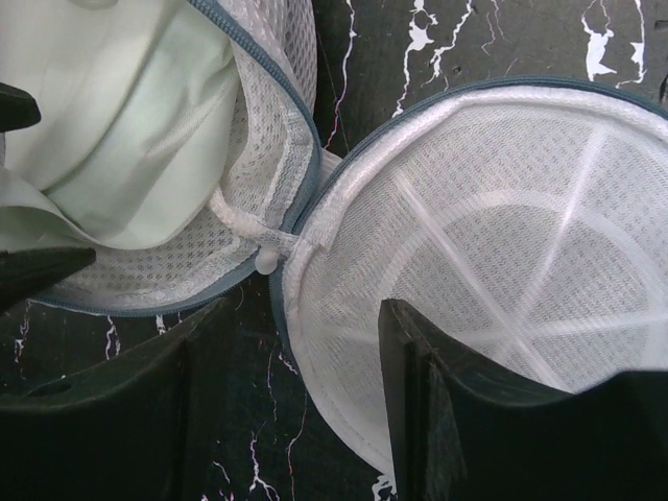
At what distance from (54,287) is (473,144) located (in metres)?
0.151

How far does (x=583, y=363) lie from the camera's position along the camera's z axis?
0.485 ft

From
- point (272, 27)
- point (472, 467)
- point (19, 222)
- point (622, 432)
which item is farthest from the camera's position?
point (19, 222)

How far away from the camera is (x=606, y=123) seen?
0.453ft

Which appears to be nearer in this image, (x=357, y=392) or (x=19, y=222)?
(x=19, y=222)

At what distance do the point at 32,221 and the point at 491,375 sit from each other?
0.147 meters

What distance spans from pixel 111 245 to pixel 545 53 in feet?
0.553

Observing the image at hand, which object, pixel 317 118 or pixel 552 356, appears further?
pixel 317 118

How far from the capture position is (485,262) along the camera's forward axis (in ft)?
0.499

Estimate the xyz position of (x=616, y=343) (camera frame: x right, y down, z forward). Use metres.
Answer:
(0.091, 0.030, 0.145)

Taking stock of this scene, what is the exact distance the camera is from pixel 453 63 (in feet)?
0.585

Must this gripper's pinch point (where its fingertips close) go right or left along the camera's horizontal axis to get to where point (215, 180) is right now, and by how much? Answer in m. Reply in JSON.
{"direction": "left", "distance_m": 0.028}

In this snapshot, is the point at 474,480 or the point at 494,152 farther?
the point at 494,152

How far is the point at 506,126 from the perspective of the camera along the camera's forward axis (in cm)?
14.5

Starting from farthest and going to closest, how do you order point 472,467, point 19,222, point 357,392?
point 357,392 > point 19,222 > point 472,467

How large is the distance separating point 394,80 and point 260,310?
12.0cm

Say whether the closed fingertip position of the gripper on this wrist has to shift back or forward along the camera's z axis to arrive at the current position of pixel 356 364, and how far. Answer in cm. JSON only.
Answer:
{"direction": "forward", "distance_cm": 2.0}

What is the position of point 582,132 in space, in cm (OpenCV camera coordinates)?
(7.7, -3.7, 14.0)

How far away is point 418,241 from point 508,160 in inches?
1.54

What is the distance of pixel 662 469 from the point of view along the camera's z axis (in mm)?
33

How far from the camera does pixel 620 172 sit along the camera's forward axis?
140 mm

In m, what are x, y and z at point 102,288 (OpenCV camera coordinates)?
(-0.083, 0.014, 0.160)

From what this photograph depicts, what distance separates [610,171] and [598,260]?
0.028 m

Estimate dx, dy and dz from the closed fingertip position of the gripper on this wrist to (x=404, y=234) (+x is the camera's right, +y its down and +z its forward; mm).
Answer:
(34, -24, 7)

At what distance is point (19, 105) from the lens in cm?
14.4

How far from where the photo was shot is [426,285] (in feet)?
0.517

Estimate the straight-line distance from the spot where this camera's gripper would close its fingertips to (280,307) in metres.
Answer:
0.018
